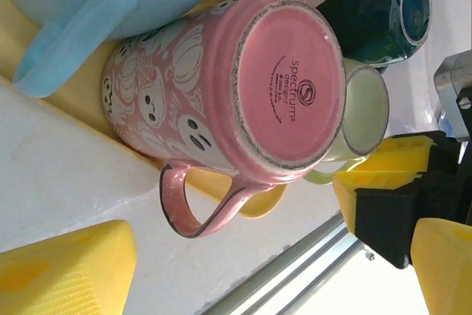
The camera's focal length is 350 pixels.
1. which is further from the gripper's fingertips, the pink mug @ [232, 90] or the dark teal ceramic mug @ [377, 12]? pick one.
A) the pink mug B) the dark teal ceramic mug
B
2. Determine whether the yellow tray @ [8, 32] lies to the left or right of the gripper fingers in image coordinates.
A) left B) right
A
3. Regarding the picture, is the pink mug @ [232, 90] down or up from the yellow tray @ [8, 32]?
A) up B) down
B
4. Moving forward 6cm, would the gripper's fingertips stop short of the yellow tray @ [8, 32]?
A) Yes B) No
A
